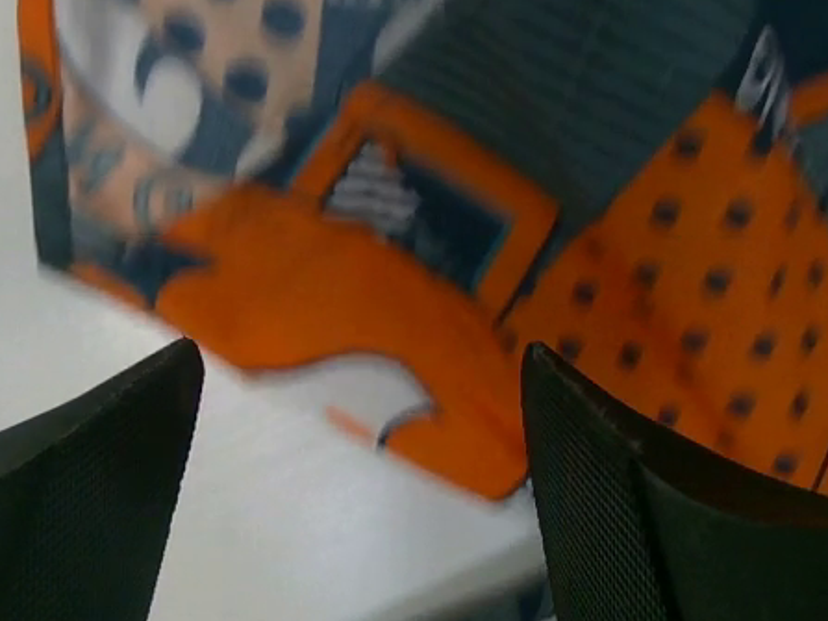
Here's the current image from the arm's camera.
lateral delta fingertips to the shorts located at (534, 99)
(A) 4.6 cm to the left (B) 4.6 cm to the right

B

If the end effector travels 20 cm straight along where it's pointed, does it stop short of the shorts located at (534, 99)?
(A) Yes (B) No

B

